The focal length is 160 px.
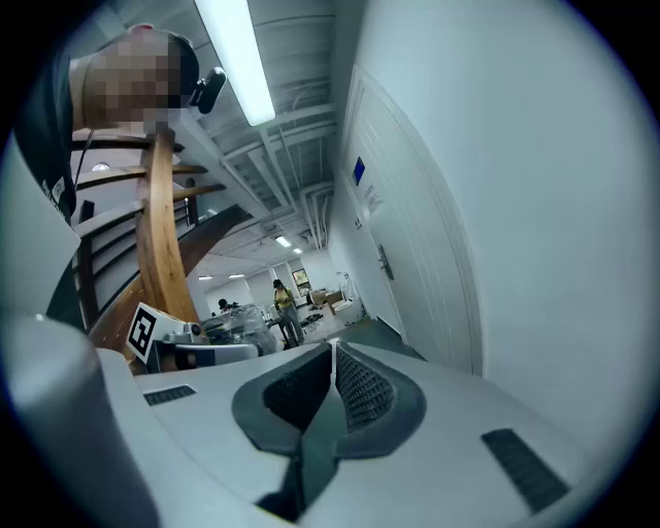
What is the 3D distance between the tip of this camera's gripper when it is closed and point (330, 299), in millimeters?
4614

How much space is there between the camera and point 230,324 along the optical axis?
102.4cm

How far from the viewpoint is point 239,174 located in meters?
1.602

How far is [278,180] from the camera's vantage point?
6.623 feet

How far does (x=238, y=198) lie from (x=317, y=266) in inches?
118.25

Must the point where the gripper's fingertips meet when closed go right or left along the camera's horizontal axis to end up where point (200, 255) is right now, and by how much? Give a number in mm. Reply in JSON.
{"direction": "left", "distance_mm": 980}

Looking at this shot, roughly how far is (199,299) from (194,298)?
140 millimetres

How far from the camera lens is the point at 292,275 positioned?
455.3 centimetres

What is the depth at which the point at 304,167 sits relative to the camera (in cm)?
198.2

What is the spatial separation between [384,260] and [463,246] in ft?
2.895

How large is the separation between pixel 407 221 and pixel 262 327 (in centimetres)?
153.4

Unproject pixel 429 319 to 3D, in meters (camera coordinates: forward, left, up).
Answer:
(1.003, -0.713, -0.391)

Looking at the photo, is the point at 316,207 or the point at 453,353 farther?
the point at 316,207

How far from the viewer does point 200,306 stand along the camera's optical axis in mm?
2127

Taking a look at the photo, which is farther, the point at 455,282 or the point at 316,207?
the point at 316,207

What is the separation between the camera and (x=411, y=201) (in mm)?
779

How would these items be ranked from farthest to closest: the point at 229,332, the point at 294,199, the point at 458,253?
the point at 294,199, the point at 229,332, the point at 458,253

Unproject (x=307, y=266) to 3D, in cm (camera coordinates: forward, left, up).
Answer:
(450.8, 70.9, -2.3)

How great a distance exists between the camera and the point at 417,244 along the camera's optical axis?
2.909ft

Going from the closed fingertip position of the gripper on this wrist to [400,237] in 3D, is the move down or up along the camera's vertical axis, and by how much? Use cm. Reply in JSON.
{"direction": "up", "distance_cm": 25.3}

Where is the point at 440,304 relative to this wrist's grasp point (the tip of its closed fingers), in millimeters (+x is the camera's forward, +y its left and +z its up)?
(722, -672, -185)

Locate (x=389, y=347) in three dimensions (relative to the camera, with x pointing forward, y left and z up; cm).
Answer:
(172.1, -69.8, -99.3)

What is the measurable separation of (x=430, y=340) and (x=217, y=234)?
206.4cm

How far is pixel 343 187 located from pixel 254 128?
3.964ft

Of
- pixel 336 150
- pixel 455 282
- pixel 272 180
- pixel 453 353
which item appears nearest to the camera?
pixel 455 282

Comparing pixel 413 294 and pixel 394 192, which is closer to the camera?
pixel 394 192

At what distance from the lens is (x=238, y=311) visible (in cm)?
121.9
